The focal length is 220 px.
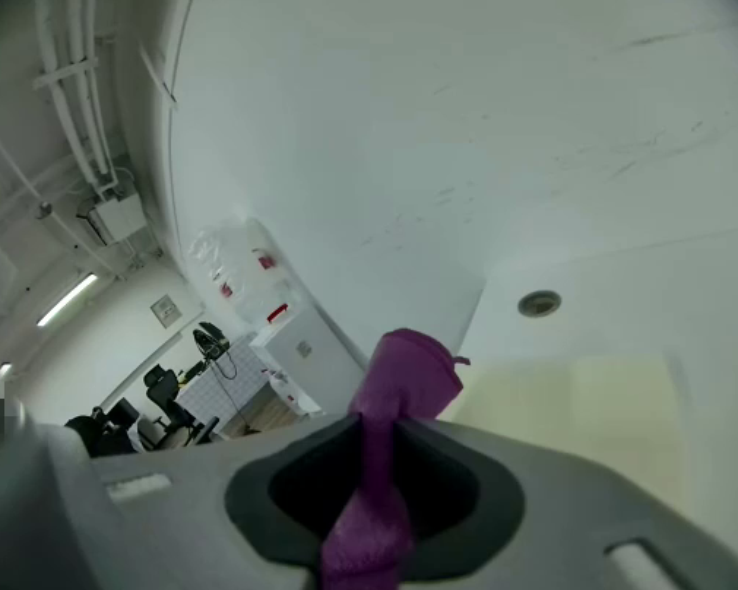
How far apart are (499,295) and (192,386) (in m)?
2.62

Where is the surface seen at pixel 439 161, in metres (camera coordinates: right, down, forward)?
(0.131, -0.254, 0.373)

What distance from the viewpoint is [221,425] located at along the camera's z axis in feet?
6.04

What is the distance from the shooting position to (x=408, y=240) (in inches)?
20.49

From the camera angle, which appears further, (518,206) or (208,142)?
(208,142)

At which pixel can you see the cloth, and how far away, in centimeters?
(409, 374), 11.1 centimeters

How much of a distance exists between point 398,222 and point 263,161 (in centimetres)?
52.1

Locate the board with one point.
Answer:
(604, 408)

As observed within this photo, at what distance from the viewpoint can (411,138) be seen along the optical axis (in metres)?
0.37

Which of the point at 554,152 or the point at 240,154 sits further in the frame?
the point at 240,154

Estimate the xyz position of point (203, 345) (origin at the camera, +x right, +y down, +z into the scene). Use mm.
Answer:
(-1813, 533, 2055)

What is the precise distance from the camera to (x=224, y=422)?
1.87 meters

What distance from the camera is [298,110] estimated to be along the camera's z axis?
0.46 m

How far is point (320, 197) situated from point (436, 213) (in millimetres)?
339

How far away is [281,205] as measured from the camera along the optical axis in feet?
2.38

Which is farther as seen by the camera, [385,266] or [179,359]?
[179,359]

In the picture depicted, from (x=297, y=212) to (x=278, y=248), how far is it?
0.898ft

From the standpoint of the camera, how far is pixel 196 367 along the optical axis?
223.3 centimetres

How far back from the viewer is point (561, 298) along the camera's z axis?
276 mm
